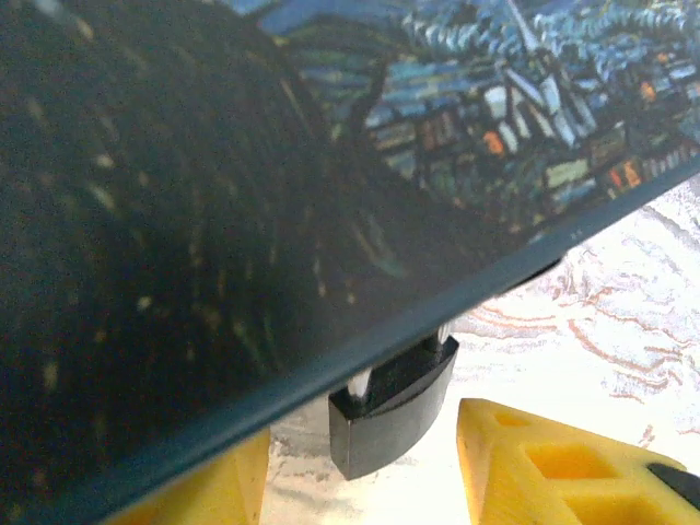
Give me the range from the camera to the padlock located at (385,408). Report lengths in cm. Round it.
8 centimeters
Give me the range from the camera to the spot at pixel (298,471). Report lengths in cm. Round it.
10 centimeters
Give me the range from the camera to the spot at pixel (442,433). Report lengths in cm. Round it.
12 centimeters
